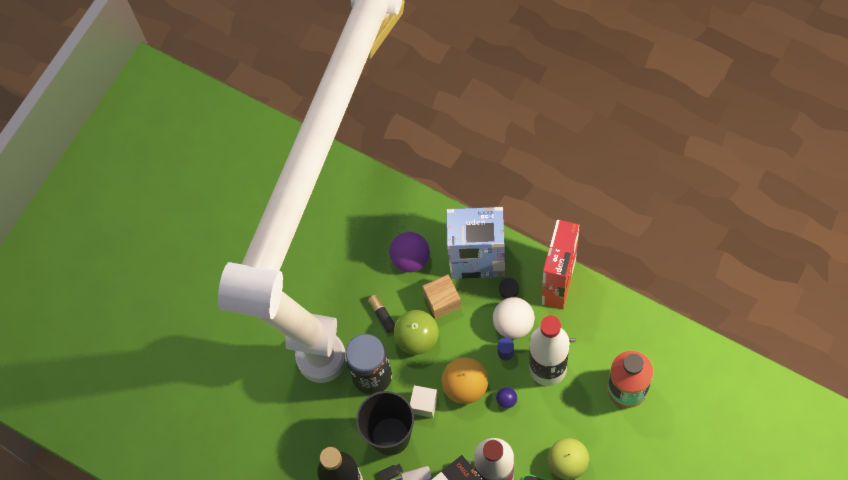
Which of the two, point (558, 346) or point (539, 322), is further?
point (539, 322)

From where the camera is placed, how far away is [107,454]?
2532 mm

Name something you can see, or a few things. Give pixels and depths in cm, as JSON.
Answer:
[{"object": "cap", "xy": [508, 288], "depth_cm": 257.5}, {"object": "ball", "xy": [513, 318], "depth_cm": 250.5}]

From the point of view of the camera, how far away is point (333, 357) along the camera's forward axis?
2.531 meters

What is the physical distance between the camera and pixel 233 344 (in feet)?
8.480

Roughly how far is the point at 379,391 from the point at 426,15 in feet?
4.122

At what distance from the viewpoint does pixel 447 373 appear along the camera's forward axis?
248.7cm

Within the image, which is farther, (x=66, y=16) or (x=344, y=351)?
(x=66, y=16)

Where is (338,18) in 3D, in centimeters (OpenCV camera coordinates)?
(-19.2, -49.6, 354.8)

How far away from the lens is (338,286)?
102.74 inches

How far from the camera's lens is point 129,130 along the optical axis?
2.731m

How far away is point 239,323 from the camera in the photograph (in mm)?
2597

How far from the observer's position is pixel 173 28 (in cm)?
356.2

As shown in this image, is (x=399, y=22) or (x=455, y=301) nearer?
(x=455, y=301)

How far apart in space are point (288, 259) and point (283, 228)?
624 millimetres

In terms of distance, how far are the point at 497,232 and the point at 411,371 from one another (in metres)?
0.277

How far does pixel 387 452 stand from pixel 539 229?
0.995 meters

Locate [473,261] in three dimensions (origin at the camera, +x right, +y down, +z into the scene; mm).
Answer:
(79, 34, 2525)
